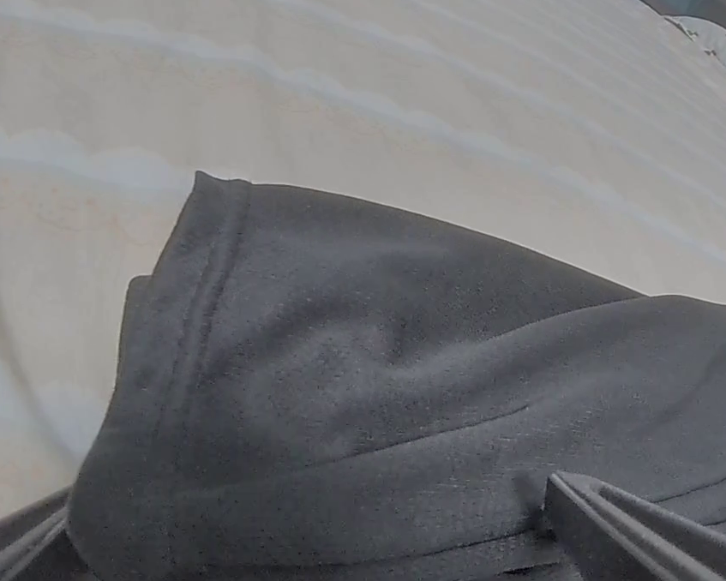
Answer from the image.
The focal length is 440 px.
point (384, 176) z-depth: 16 centimeters
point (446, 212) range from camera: 17 centimeters
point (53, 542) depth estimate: 6 centimeters
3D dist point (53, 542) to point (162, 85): 15 centimeters
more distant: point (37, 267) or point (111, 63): point (111, 63)
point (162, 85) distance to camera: 14 centimeters
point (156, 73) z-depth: 15 centimeters
